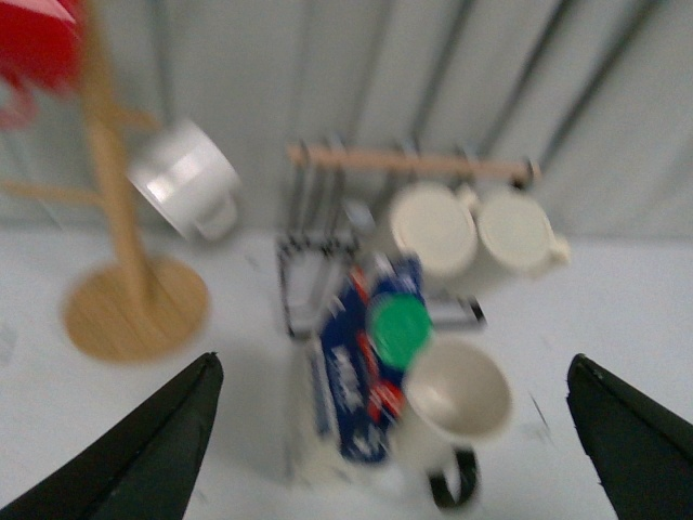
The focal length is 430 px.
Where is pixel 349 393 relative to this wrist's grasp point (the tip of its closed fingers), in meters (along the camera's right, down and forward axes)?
(-0.007, 0.059, 0.171)

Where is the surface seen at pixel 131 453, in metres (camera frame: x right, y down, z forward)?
(-0.034, 0.029, 0.068)

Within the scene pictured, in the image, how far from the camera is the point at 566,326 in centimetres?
54.0

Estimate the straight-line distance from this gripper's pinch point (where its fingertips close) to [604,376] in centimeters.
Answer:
4.6

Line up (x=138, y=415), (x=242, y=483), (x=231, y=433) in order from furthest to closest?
(x=231, y=433), (x=242, y=483), (x=138, y=415)

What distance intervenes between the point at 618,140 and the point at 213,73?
429mm

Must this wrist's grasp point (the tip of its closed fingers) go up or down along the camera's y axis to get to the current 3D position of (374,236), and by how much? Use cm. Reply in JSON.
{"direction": "up", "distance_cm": 4.7}

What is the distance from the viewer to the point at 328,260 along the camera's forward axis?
516mm

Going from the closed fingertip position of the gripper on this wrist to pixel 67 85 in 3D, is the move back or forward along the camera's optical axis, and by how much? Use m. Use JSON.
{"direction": "forward", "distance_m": 0.121}

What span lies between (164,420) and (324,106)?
1.202 feet

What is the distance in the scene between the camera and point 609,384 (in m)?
0.087

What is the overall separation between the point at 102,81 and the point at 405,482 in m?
0.365

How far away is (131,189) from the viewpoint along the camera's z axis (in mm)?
317

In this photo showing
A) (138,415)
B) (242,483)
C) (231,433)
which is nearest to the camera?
(138,415)

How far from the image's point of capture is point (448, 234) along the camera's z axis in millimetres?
348

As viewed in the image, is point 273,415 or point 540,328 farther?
point 540,328

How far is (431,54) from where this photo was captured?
0.371 meters

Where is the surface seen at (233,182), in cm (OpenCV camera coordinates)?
(-9.2, -6.9, 35.3)

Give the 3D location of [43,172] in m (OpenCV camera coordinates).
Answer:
(-0.274, -0.085, 0.387)

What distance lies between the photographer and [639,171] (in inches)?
20.73

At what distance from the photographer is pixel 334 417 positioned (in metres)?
0.271

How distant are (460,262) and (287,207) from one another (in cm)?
21.7

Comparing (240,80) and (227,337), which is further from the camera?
(227,337)

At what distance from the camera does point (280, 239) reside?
1.718 ft

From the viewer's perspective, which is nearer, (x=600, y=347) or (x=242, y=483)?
(x=242, y=483)

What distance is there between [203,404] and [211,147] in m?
0.283

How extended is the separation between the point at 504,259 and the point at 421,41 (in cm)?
19.2
